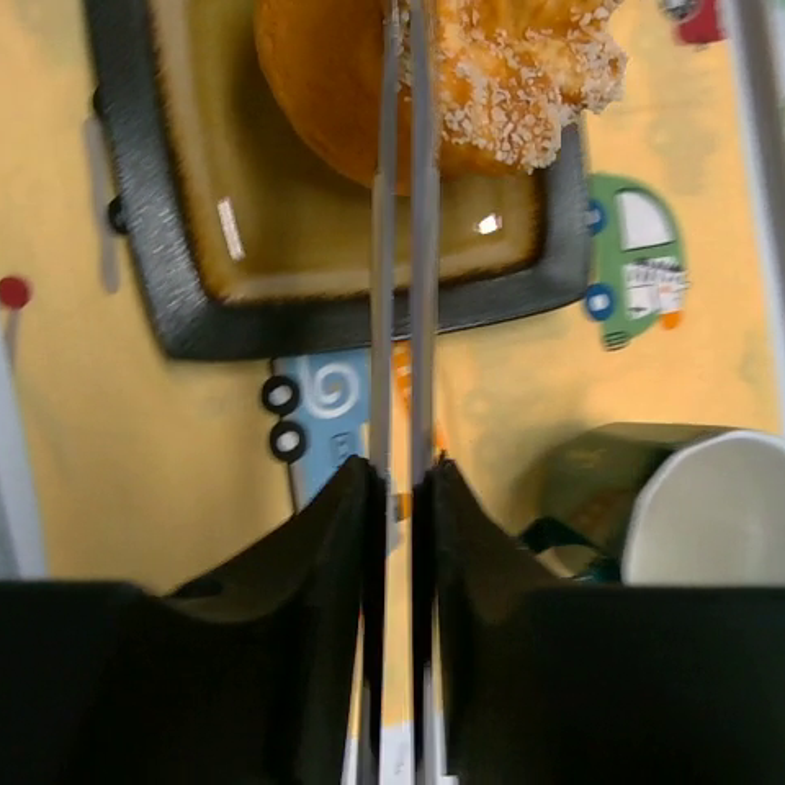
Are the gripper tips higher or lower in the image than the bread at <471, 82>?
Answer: Lower
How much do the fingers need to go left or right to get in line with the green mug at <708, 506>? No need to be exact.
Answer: Right: 5 in
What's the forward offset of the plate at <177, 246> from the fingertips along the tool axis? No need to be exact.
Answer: About 5 in
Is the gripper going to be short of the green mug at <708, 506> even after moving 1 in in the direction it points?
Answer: Yep
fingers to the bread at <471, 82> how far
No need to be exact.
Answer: About 5 in
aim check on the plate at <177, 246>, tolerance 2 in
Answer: Nope
